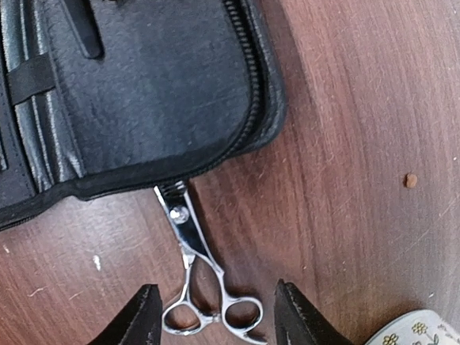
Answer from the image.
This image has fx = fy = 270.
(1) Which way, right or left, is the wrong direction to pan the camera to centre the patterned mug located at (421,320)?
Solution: Left.
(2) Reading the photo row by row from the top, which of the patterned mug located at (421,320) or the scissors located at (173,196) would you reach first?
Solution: The scissors.
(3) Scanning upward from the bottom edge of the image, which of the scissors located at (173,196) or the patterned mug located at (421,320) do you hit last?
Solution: The scissors.
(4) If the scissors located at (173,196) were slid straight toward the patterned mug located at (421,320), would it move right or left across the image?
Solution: Right.
